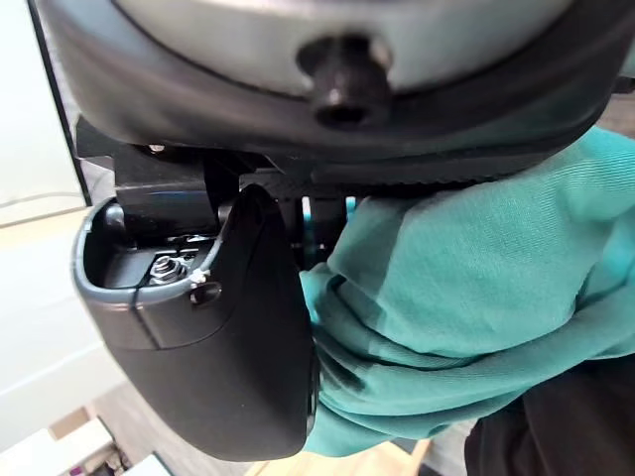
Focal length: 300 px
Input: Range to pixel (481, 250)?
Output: 2.8 in from the camera.
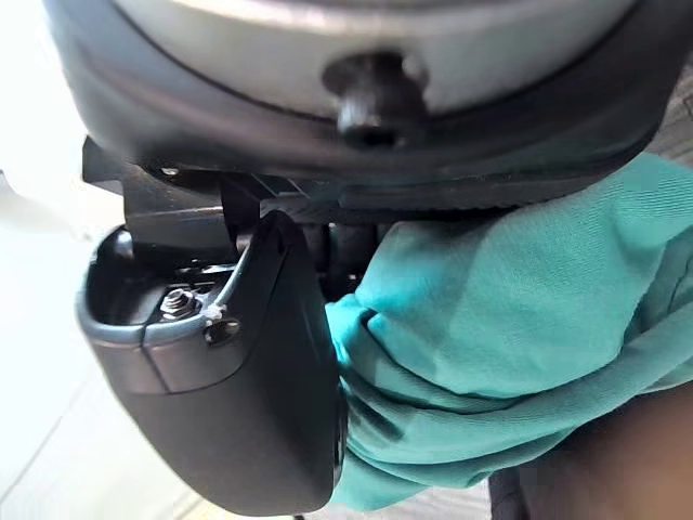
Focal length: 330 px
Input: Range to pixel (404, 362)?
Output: 3.6 in from the camera.
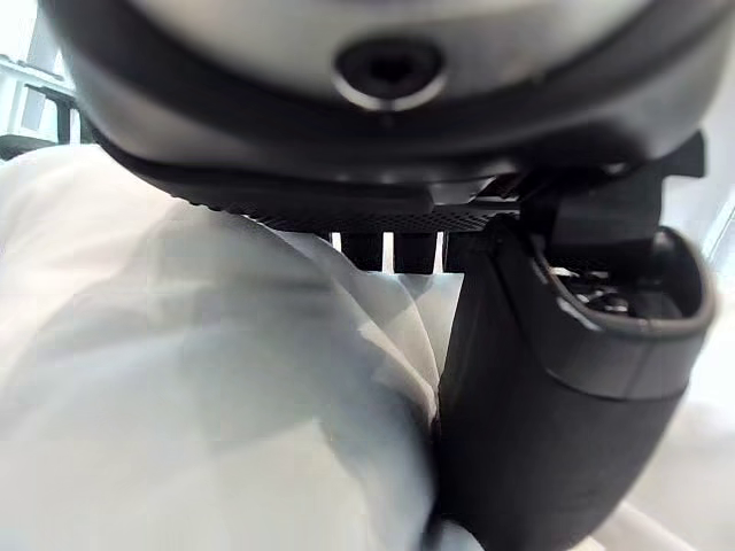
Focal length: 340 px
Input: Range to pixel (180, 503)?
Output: 2.0 in from the camera.
